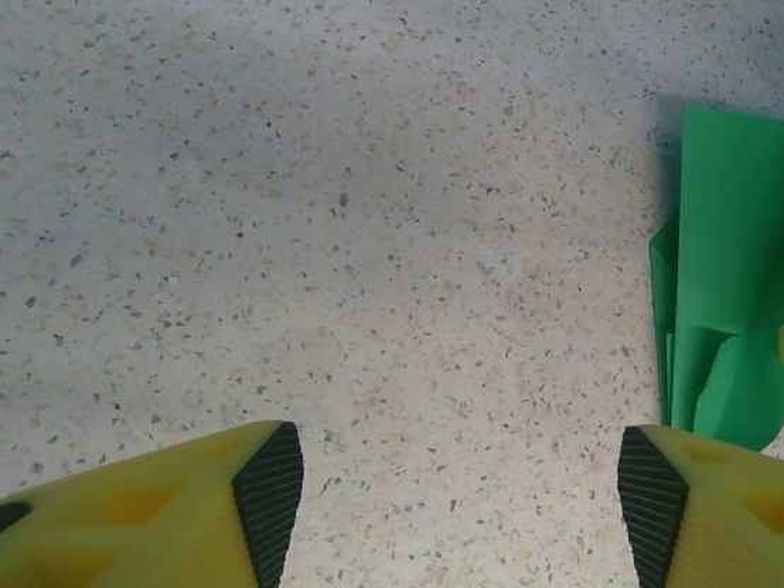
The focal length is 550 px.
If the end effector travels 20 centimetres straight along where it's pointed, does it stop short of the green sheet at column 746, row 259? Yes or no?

no

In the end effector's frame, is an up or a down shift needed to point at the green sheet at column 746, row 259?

The gripper should go down.

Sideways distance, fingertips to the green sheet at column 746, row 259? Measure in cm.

Best guess: 13 centimetres to the right.

